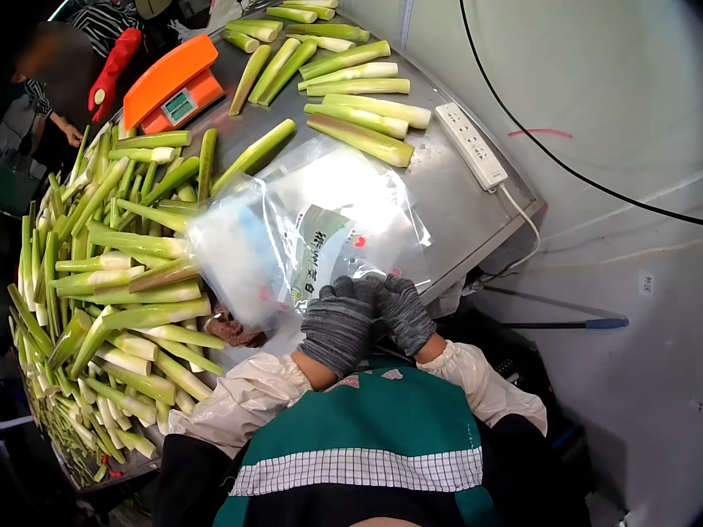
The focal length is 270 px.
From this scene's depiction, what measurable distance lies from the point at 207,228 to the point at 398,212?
338mm

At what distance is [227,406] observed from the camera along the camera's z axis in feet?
0.83

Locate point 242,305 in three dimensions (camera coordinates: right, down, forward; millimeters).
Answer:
(-187, 71, 431)

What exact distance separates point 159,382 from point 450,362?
0.54 metres

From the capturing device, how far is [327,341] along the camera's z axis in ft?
0.93

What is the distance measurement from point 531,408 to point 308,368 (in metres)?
0.31

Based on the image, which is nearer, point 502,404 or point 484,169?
point 502,404

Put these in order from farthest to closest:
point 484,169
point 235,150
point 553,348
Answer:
1. point 553,348
2. point 235,150
3. point 484,169

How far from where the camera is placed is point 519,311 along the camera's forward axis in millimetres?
838

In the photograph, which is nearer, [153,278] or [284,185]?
[153,278]

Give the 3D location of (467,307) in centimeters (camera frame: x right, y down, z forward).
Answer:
(58.6, 22.3, 127.1)

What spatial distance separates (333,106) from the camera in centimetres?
51.2

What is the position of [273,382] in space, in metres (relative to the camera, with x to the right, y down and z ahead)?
(-0.086, 0.128, 0.264)

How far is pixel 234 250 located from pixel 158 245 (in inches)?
6.28

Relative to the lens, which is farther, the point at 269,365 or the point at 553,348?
the point at 553,348

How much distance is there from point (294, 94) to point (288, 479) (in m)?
0.70

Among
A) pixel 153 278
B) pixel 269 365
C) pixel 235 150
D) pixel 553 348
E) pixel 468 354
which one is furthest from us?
pixel 553 348

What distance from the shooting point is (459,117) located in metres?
0.48

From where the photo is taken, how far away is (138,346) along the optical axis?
398 mm

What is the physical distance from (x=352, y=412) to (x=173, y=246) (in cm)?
40.4

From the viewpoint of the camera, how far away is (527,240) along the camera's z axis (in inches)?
23.76

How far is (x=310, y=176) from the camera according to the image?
491 millimetres

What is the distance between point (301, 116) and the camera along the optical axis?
0.53 metres
